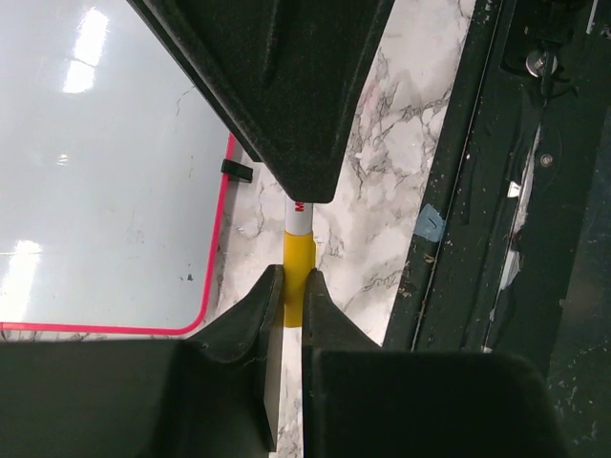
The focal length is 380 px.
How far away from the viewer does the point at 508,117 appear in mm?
374

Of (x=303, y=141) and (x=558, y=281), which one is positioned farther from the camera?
(x=558, y=281)

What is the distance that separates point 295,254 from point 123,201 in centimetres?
23.8

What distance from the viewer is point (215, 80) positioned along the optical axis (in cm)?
8.4

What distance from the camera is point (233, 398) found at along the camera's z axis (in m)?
0.052

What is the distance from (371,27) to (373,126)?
1.010 ft

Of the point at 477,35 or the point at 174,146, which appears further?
the point at 477,35

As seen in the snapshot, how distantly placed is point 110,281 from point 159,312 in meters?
0.049

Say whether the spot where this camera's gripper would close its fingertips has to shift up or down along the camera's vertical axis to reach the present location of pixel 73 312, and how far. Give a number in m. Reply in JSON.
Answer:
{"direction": "down", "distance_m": 0.045}

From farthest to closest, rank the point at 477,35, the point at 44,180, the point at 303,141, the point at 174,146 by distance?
the point at 477,35 > the point at 174,146 > the point at 44,180 > the point at 303,141

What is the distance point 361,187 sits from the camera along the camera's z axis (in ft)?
1.232

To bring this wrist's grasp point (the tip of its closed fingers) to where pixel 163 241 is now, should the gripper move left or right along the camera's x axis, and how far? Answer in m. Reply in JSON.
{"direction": "left", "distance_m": 0.121}

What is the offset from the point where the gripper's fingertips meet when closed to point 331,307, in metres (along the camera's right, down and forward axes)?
(0.013, 0.002, -0.047)

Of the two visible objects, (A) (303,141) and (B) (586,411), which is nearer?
(A) (303,141)

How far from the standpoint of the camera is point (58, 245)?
29.5 centimetres

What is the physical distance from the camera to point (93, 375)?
0.033 m

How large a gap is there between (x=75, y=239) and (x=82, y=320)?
6.7 cm

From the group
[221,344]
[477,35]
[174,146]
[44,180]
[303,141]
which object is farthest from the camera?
[477,35]

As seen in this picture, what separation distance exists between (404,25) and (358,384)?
1.422 ft

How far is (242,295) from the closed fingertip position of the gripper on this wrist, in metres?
0.235

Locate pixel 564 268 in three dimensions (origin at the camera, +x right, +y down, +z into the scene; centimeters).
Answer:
(24.8, 3.4, 35.8)

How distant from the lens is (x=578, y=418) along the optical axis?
1.135ft

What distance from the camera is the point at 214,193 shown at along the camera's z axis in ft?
1.145

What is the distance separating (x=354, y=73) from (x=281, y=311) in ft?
0.225

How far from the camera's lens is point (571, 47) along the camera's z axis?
0.370m

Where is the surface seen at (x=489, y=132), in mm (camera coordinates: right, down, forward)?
(183, -103, 375)

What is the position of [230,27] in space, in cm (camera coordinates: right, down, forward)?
(-1.7, -4.4, 7.9)
